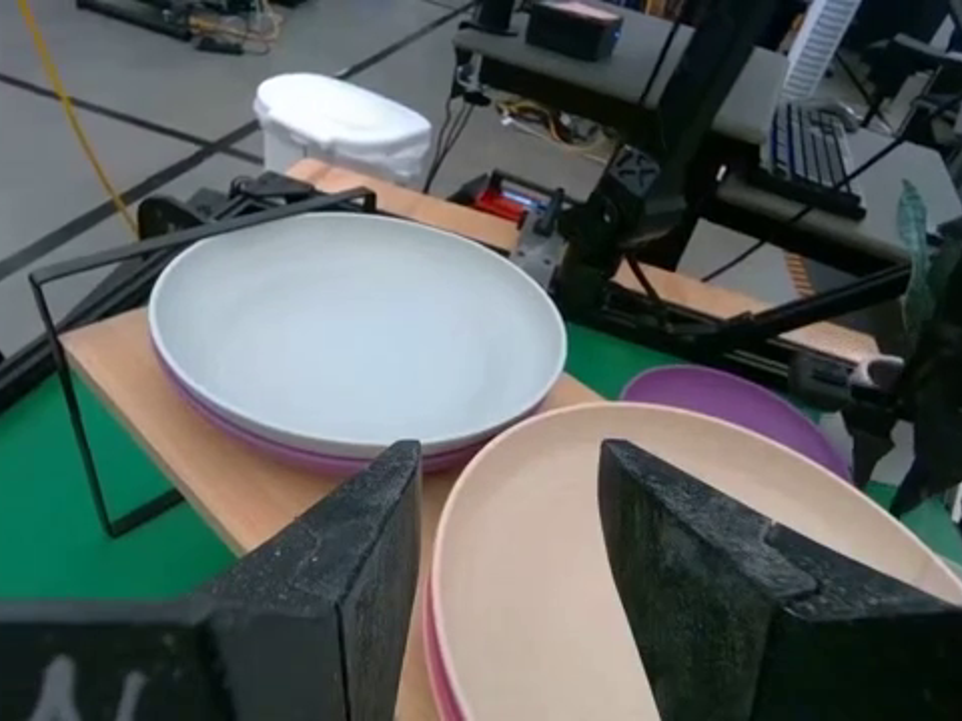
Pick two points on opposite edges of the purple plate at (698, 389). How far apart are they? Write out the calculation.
True size ≈ 17.4 cm
Edge pixels: (641, 374), (830, 442)
Size in pixels = √((830 - 641)² + (442 - 374)²) = 201 px
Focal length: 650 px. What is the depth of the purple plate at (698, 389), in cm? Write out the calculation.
Depth = focal length × true size / size in pixels = 650 × 17.4 / 201 = 56.3 cm
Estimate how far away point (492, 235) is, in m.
0.768
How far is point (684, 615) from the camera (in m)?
0.076
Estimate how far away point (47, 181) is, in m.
2.299
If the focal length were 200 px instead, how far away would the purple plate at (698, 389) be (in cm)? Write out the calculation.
Depth = focal length × true size / size in pixels = 200 × 17.4 / 201 = 17.3 cm
